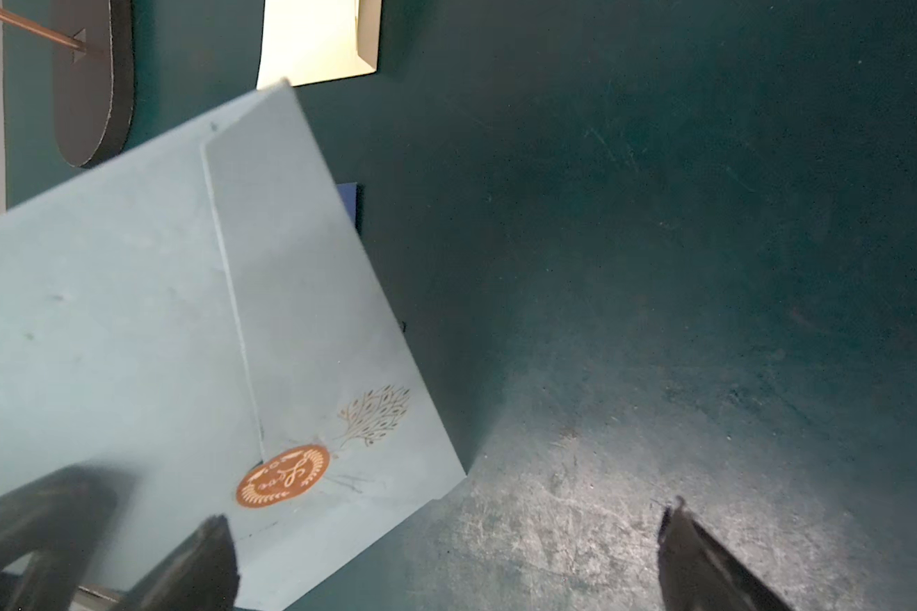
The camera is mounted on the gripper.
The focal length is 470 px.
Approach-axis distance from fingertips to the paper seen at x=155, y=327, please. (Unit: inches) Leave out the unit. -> 1.0
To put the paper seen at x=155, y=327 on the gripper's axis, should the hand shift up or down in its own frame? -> up
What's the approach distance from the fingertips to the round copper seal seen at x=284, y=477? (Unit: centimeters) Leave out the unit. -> 5.2
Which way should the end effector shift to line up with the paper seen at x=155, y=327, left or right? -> left
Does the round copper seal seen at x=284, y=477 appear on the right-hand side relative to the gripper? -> no
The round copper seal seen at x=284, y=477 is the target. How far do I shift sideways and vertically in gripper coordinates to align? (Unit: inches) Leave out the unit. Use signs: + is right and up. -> -2.1, -1.6
